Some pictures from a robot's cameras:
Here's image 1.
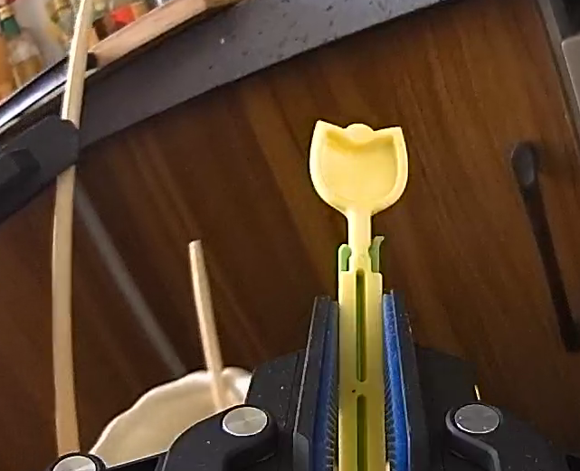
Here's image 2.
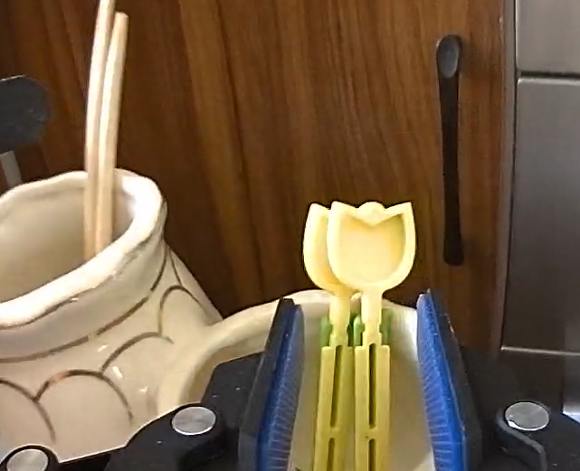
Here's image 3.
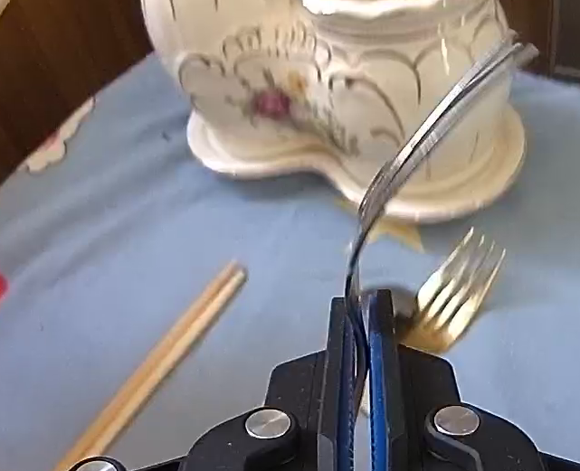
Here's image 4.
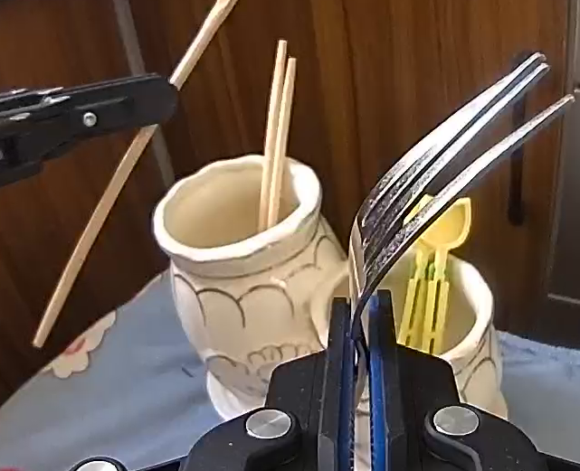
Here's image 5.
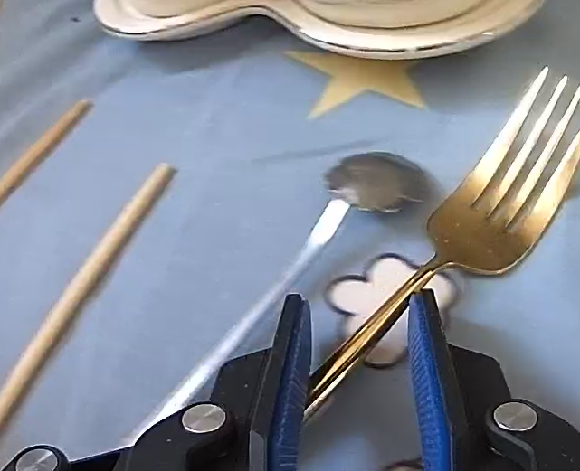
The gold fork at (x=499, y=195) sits 5.5 inches from the camera.
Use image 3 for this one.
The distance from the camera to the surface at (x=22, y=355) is 10.4 inches.
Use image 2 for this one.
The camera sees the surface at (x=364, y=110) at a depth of 13.5 inches.
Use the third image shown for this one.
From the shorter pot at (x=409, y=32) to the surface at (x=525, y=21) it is 11.8 inches.
